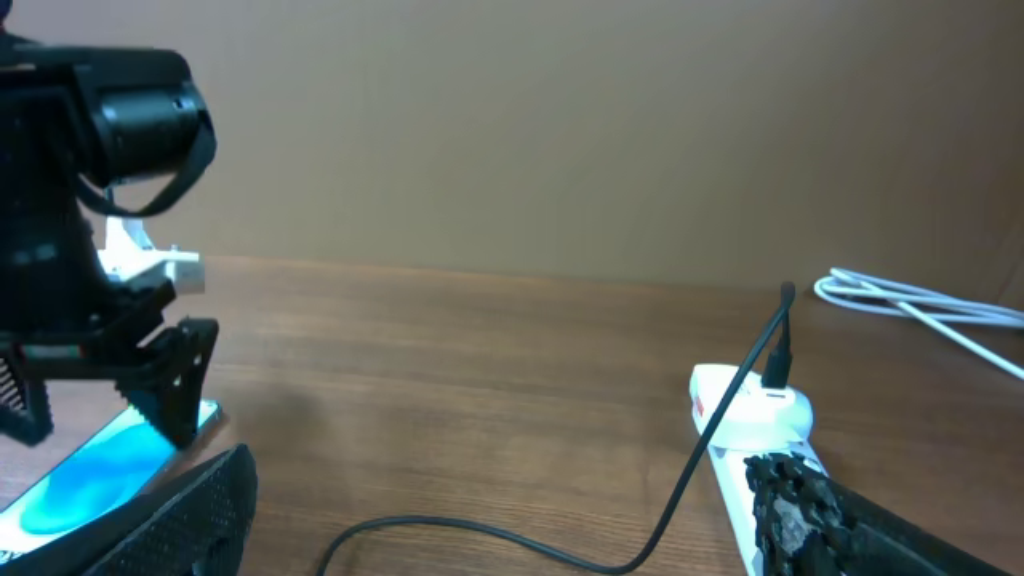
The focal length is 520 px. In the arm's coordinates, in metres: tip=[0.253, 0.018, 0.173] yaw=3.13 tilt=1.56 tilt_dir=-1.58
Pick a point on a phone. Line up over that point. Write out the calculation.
Phone: pixel (72, 482)
Where the gripper would land: below the image
Error right in the image ≈ -0.260 m
Error up in the image ≈ 0.160 m
Image right, in the arm's axes = (cos(yaw), sin(yaw)) = (cos(3.13), sin(3.13)) = (-1.000, 0.012)
Image up, in the arm's axes = (-sin(yaw), cos(yaw)) = (-0.012, -1.000)
Move = error right × image right + error up × image up = -0.260 × (-1.000, 0.012) + 0.160 × (-0.012, -1.000) = (0.258, -0.163) m
Target = tip + move = (0.253, 0.018) + (0.258, -0.163) = (0.511, -0.145) m
Length of the move = √(0.258² + (-0.163)²) = 0.305 m
Lined up before the move (within 0.02 m)? 0.305 ≥ 0.02, so no
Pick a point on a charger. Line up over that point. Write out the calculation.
Charger: pixel (749, 416)
Where the gripper would land: below the image
Error right in the image ≈ 0.157 m
Error up in the image ≈ 0.189 m
Image right, in the arm's axes = (cos(yaw), sin(yaw)) = (cos(3.13), sin(3.13)) = (-1.000, 0.012)
Image up, in the arm's axes = (-sin(yaw), cos(yaw)) = (-0.012, -1.000)
Move = error right × image right + error up × image up = 0.157 × (-1.000, 0.012) + 0.189 × (-0.012, -1.000) = (-0.159, -0.187) m
Target = tip + move = (0.253, 0.018) + (-0.159, -0.187) = (0.094, -0.169) m
Length of the move = √((-0.159)² + (-0.187)²) = 0.245 m
Lined up before the move (within 0.02 m)? 0.245 ≥ 0.02, so no
